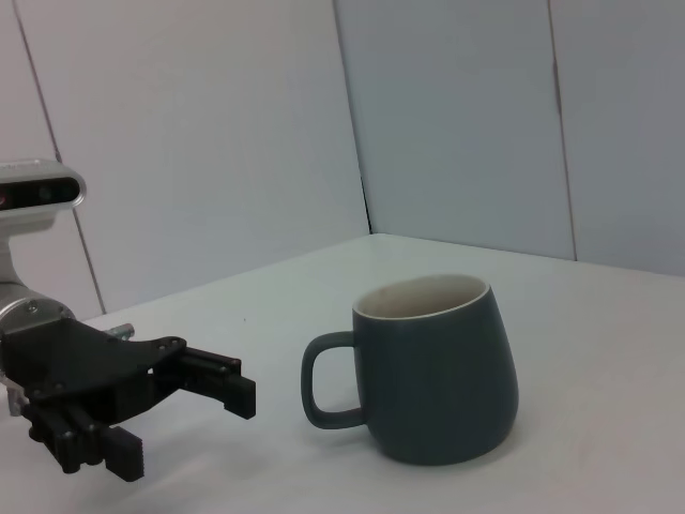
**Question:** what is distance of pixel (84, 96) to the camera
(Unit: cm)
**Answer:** Its depth is about 77.5 cm.

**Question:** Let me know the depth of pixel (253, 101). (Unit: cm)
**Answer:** I'd estimate 88.0 cm.

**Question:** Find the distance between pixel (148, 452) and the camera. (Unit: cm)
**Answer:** That's 44.0 cm.

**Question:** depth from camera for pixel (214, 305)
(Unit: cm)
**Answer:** Pixel (214, 305) sits about 77.2 cm away.

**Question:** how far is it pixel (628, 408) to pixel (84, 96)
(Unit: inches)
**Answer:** That's roughly 26.7 in.

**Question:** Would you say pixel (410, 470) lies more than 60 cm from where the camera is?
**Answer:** No

